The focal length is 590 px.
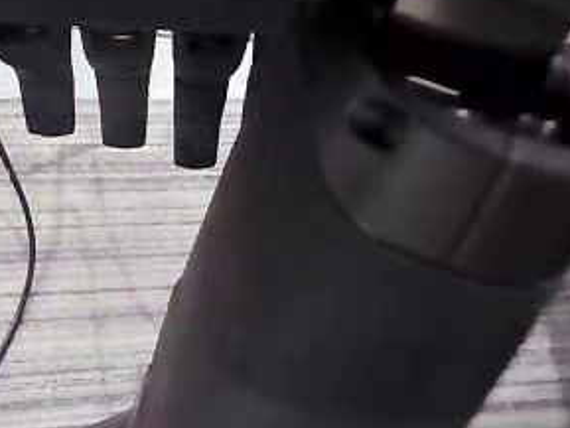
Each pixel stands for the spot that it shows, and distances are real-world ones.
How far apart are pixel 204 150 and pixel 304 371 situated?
7.6 cm

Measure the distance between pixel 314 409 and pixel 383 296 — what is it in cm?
2.2

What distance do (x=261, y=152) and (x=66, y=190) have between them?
1.747 feet

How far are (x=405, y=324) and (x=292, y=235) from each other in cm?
1.7

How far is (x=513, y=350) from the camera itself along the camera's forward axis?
0.082 m

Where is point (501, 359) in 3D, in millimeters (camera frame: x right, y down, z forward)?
(28, 19, 82)

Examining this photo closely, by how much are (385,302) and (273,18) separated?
3.6 cm

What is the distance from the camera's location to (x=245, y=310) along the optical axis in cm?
8.5

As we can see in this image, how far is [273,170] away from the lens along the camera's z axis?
0.254 feet

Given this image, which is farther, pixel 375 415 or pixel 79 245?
pixel 79 245

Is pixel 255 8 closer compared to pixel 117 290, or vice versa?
pixel 255 8

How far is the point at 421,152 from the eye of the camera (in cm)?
6.4

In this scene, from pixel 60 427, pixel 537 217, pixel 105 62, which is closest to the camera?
pixel 537 217

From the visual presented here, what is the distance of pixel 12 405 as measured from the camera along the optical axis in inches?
20.18

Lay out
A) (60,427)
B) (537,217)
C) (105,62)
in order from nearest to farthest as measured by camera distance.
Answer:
(537,217)
(105,62)
(60,427)

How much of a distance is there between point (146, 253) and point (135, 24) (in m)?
0.523

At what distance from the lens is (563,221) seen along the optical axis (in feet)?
0.223

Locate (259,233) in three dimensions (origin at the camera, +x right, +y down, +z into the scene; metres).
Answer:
(-0.004, 0.003, 0.081)

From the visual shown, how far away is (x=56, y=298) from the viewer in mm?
542

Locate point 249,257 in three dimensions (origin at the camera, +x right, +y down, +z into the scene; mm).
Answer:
(-5, 6, 83)

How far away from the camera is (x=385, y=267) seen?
7.1cm

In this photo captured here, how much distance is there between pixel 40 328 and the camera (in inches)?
20.97

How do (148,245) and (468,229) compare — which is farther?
(148,245)
